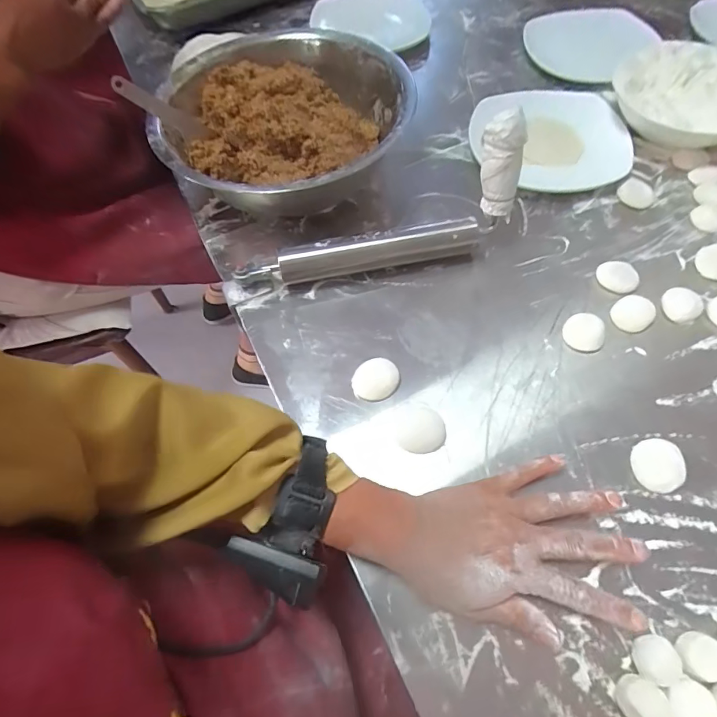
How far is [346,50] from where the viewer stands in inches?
21.97

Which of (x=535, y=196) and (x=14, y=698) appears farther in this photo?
(x=535, y=196)

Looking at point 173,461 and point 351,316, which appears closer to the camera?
point 173,461

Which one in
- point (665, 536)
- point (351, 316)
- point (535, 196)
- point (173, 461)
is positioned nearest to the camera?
point (173, 461)

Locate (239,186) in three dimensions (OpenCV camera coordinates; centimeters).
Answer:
(-11.6, -16.8, 43.1)

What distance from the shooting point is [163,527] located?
10.94 inches

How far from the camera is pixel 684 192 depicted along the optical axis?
0.485 meters

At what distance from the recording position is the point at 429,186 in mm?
560

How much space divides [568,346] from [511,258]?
0.374 feet

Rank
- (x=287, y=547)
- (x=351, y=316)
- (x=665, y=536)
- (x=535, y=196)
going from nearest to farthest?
(x=287, y=547) < (x=665, y=536) < (x=351, y=316) < (x=535, y=196)

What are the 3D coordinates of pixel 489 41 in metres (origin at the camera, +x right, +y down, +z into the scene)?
(0.196, -0.473, 0.659)

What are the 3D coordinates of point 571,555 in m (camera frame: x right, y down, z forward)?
(0.145, 0.134, 0.301)

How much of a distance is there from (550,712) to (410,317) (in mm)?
320

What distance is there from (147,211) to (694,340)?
0.695 m

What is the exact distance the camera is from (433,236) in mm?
447

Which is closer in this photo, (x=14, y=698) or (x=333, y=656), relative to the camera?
(x=14, y=698)

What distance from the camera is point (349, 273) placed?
45.7 centimetres

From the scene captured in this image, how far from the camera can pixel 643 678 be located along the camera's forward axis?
0.283m

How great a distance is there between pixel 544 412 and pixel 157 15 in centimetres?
89.8

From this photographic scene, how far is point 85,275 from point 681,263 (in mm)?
727

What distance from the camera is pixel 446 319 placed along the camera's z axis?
1.434ft

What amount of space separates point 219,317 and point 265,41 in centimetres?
77.3

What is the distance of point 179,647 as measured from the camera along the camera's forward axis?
0.897 feet
